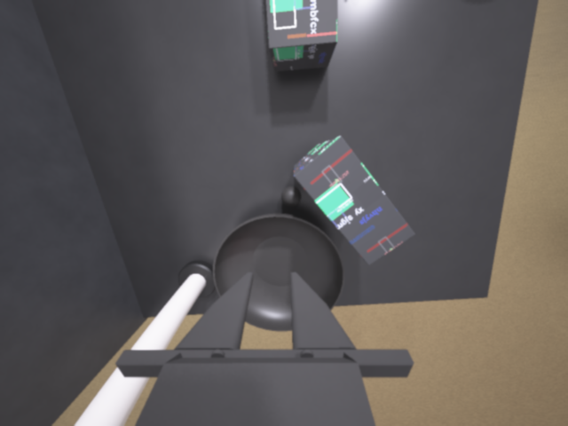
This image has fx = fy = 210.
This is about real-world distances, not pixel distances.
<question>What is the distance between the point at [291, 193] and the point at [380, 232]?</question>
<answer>~7.9 inches.</answer>
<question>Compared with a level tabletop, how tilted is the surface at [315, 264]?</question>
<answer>~24°.</answer>
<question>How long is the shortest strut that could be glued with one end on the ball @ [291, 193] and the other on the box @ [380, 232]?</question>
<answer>~0.9 inches.</answer>
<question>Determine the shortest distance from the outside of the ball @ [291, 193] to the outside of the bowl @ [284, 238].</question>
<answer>~0.8 inches.</answer>
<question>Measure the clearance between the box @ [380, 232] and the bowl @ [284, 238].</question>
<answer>~1.3 inches.</answer>
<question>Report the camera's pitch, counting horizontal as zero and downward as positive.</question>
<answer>~74°.</answer>
